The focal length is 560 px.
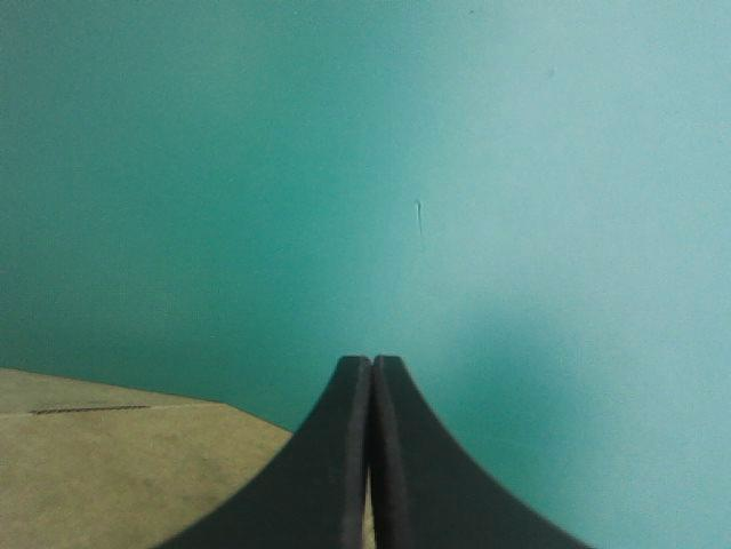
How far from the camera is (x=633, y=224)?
253 millimetres

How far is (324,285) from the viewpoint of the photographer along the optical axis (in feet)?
0.93

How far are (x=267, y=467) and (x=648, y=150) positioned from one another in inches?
9.44

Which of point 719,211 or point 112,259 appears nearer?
point 719,211

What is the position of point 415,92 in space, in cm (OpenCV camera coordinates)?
(2.6, -8.0, 29.1)

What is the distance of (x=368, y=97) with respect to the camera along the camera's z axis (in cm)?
29.8

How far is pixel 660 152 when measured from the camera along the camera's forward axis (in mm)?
255

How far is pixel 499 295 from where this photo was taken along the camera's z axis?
0.860 feet

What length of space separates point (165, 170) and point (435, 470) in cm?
28.1

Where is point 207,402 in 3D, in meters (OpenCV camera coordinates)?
(-0.079, 0.077, 0.284)

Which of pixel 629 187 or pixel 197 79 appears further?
pixel 197 79

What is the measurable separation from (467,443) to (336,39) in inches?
8.57

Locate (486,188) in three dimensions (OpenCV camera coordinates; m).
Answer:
(0.059, -0.029, 0.273)

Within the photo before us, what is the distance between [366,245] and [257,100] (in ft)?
0.35

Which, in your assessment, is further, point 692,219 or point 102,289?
point 102,289

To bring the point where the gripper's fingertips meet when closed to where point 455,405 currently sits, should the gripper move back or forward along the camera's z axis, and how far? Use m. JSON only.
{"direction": "forward", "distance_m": 0.137}

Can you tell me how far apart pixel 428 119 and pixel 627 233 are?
10.8 centimetres

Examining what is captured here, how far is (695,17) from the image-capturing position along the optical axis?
0.26 meters

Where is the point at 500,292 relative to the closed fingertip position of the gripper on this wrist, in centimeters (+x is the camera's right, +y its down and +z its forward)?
(6.2, -1.2, 14.0)

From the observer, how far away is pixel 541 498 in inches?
9.62

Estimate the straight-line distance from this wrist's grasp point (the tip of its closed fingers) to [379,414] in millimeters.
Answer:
27

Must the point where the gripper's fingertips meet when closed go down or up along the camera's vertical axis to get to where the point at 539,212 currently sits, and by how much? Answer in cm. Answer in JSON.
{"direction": "up", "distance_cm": 4.9}

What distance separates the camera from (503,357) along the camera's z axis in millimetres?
258

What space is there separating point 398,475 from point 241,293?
229 mm

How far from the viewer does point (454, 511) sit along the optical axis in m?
0.07
